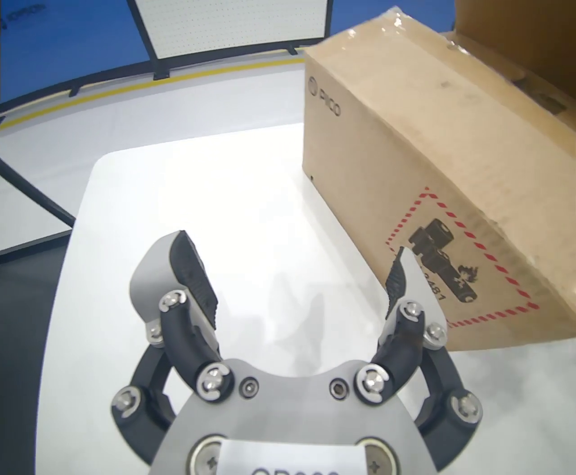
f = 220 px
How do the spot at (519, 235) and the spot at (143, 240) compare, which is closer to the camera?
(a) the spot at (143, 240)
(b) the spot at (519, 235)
(b) the spot at (519, 235)
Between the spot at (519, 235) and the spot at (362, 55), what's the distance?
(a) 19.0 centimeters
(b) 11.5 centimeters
(a) 19.0 centimeters
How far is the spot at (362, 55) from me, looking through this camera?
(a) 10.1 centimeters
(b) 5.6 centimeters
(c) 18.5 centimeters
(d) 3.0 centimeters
(c) 18.5 centimeters
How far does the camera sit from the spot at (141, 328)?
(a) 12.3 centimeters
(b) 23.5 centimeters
(b) 23.5 centimeters
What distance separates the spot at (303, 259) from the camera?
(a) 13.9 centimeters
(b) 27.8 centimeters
(b) 27.8 centimeters
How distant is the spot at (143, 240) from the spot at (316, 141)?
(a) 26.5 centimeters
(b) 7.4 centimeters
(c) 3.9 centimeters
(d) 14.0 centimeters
(a) 26.5 centimeters
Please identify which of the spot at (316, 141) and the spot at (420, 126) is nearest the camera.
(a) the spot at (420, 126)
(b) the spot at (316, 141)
(a) the spot at (420, 126)
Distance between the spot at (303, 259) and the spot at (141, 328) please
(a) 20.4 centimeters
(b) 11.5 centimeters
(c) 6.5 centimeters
(a) 20.4 centimeters
